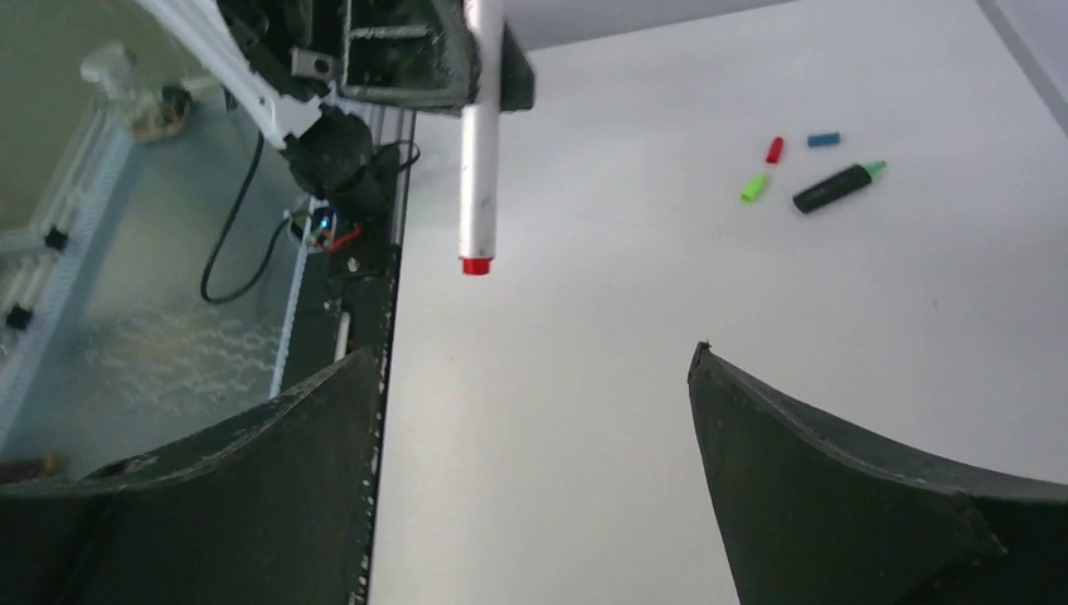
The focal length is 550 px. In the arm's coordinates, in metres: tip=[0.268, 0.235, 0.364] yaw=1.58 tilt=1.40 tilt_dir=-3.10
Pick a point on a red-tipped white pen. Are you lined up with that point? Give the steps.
Red-tipped white pen: at (480, 120)
Going straight down, the gripper lands at: (609, 523)
Error right in the image ≈ -0.015 m
Error up in the image ≈ 0.080 m
Image right, in the arm's axes = (cos(yaw), sin(yaw)) = (cos(1.58), sin(1.58)) = (-0.009, 1.000)
Image up, in the arm's axes = (-sin(yaw), cos(yaw)) = (-1.000, -0.009)
Move = error right × image right + error up × image up = -0.015 × (-0.009, 1.000) + 0.080 × (-1.000, -0.009) = (-0.080, -0.016) m
Goal = tip + move = (0.268, 0.235) + (-0.080, -0.016) = (0.188, 0.219) m
Distance to move = √((-0.080)² + (-0.016)²) = 0.082 m
Lined up (within 0.02 m)? 0.082 ≥ 0.02, so no
